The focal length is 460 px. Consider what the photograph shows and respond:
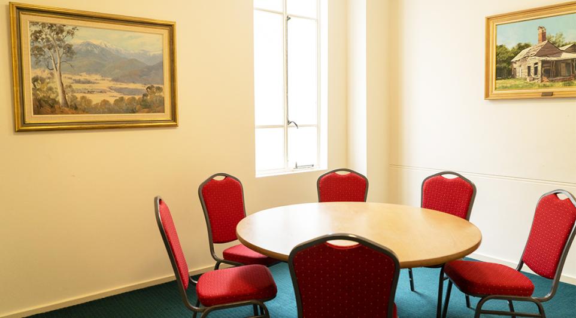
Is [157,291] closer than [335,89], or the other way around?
[157,291]

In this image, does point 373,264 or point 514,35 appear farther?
point 514,35

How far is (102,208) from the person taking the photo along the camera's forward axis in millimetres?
3590

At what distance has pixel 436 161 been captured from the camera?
15.6 feet

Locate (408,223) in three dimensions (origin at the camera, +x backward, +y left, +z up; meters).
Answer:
(-2.84, -0.75, -0.40)

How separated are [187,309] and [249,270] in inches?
33.1

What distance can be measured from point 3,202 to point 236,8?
96.7 inches

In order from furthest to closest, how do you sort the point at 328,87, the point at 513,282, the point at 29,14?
the point at 328,87, the point at 29,14, the point at 513,282

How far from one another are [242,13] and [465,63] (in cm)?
220

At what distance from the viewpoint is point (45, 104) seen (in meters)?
3.31

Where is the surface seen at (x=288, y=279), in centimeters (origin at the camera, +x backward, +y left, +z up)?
(-395, 0, -104)

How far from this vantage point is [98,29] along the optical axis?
11.5 feet

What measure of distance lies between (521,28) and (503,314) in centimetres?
263

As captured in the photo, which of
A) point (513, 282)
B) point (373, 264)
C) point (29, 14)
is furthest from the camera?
point (29, 14)

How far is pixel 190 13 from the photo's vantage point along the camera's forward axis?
390cm

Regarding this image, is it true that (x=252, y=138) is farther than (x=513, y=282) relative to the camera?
Yes

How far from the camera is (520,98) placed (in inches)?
159

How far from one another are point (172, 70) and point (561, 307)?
354 cm

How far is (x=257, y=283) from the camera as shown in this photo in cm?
262

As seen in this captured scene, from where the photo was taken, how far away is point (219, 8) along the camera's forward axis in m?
4.05

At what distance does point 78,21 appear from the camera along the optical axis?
3.39 metres

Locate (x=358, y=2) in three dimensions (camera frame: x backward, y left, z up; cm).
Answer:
(-492, -77, 170)

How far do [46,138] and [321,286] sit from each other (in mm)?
2464
